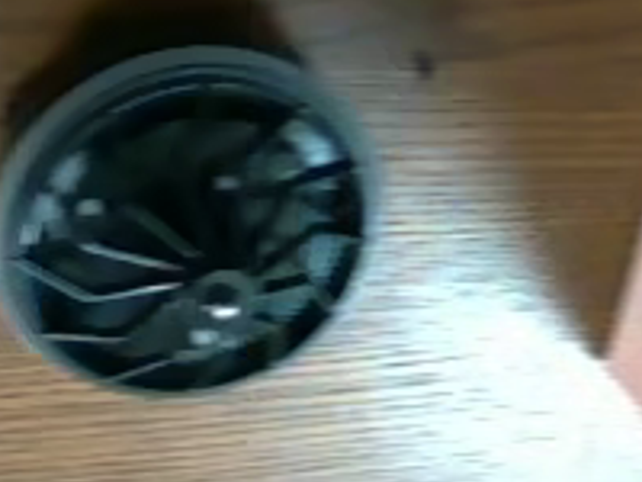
Along the viewing direction, how far away is pixel (264, 146) (cm)? Tell me briefly.
13.6 cm from the camera.
What's the distance from my viewpoint to pixel (184, 303) (cm)? Tell me briefly.
Close to 14.2 cm.
Pixel (560, 149) is it farther from camera than pixel (120, 358)?
Yes.
Tell me the distance between the camera and pixel (566, 65). (Unit: cm) Tell me briefly.
Roughly 16.4 cm.
